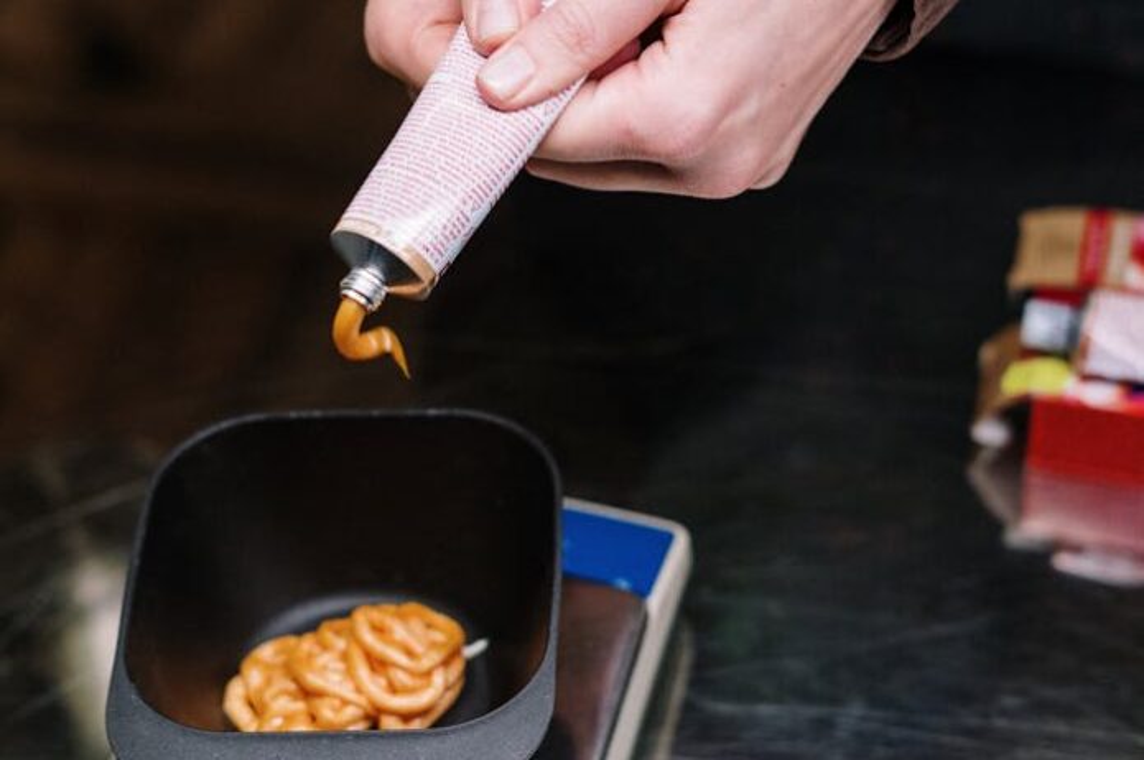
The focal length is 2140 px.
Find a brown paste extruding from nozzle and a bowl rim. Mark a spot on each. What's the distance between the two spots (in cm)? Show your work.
Brown paste extruding from nozzle: pixel (366, 339), depth ≈ 56.3 cm
Bowl rim: pixel (163, 722), depth ≈ 52.3 cm
Gap across the image ≈ 10.5 cm
Depth gap = 56.3 - 52.3 = 4.0 cm
Distance = √(gap across the image² + depth gap²) = √(10.5² + 4.0²) = 11.2 cm
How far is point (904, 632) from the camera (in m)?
0.684
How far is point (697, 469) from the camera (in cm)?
74.9
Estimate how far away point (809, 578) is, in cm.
70.6
